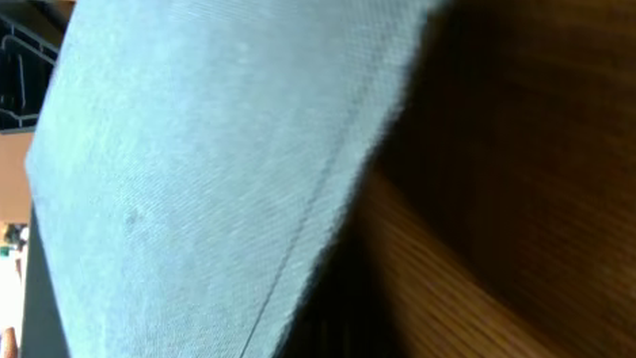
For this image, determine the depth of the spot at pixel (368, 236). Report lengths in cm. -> Roughly 14.4 cm from the viewpoint.
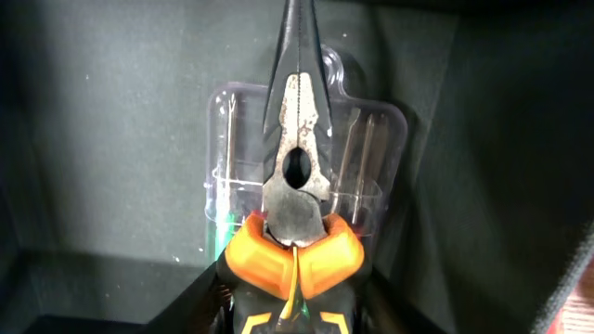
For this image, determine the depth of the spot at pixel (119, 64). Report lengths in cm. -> Roughly 12.2 cm from the viewpoint.
